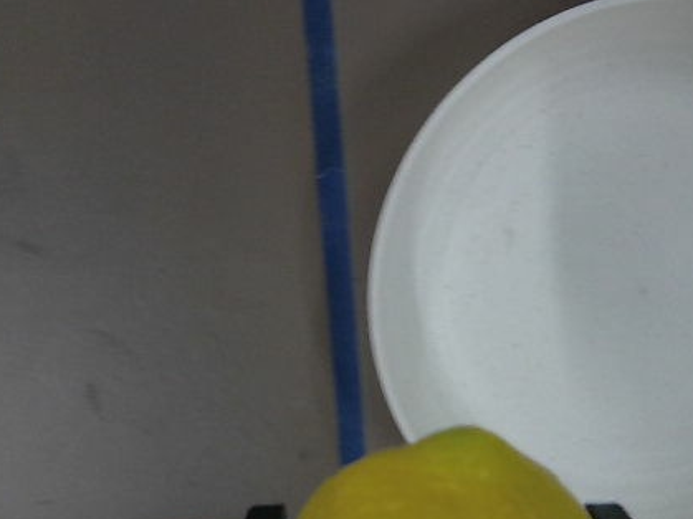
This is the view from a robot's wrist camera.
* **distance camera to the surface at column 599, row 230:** 27.0 cm
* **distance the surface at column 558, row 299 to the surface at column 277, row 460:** 12.1 cm
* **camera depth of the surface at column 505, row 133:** 26.1 cm
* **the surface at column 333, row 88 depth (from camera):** 26.8 cm
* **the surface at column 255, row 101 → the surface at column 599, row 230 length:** 12.9 cm
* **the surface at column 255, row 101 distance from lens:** 26.9 cm
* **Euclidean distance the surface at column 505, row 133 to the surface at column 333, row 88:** 6.1 cm
